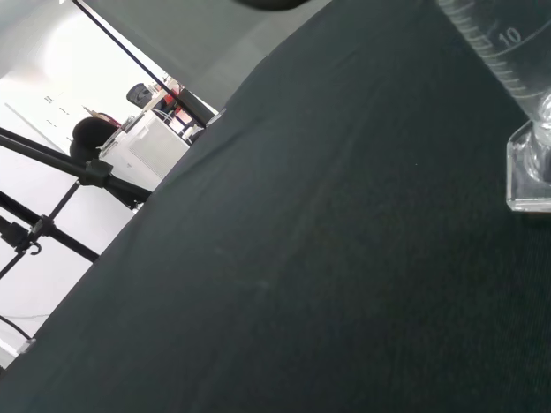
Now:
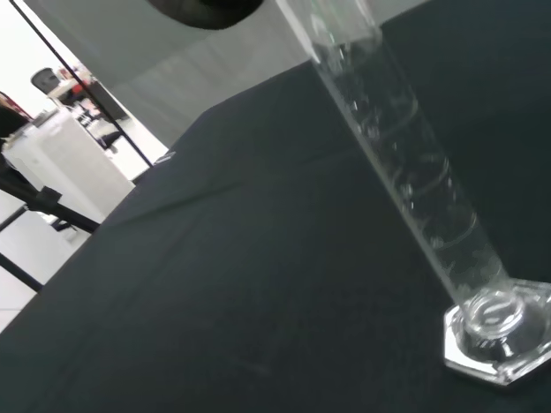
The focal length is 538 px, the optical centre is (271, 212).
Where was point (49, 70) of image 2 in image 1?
[142, 85]
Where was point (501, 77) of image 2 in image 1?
out of view
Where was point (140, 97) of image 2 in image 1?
[217, 87]
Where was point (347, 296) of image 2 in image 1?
[378, 173]
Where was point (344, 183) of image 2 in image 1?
[387, 63]
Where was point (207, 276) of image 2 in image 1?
[234, 203]
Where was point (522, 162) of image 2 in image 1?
out of view
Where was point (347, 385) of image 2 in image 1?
[369, 272]
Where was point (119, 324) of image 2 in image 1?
[148, 271]
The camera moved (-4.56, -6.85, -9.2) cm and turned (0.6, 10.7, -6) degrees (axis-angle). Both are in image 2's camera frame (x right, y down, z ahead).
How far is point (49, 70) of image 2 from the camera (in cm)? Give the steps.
Match in image 1: (142, 85)
Lens distortion: small
Corrected for the turn = (142, 85) rotated by (-0.6, -10.7, 6) degrees = (45, 64)
Shift in y = 64 − 70 = -6 px, too small to triangulate
Estimated depth ≈ 783.2 cm
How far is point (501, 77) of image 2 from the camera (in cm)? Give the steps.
Match in image 1: out of view, so can't triangulate
Estimated depth ≈ 46.4 cm
